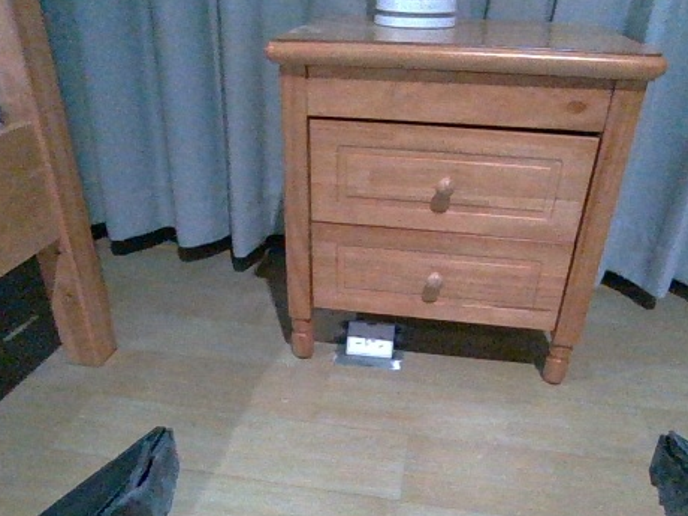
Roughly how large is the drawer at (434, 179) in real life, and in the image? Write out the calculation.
Real span ≈ 36.2 cm
Edge pixels: (311, 171), (587, 190)
Apparent span = √((587 − 311)² + (190 − 171)²) = 277 px
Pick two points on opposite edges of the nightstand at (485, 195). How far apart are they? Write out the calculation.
Real span ≈ 42.6 cm
Edge pixels: (286, 175), (612, 209)
Apparent span = √((612 − 286)² + (209 − 175)²) = 328 px
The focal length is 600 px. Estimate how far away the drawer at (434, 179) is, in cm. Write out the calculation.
Depth = focal length × real span ÷ apparent span = 600 × 36.2 ÷ 277 = 78.4 cm
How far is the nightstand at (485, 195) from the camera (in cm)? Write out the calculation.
Depth = focal length × real span ÷ apparent span = 600 × 42.6 ÷ 328 = 77.9 cm
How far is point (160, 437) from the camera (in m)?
0.095
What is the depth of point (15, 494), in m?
0.722
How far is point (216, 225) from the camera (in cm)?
120.4
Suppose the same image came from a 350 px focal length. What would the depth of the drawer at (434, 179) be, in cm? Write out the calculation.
Depth = focal length × real span ÷ apparent span = 350 × 36.2 ÷ 277 = 45.7 cm
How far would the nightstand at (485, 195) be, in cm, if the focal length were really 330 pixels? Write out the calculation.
Depth = focal length × real span ÷ apparent span = 330 × 42.6 ÷ 328 = 42.9 cm
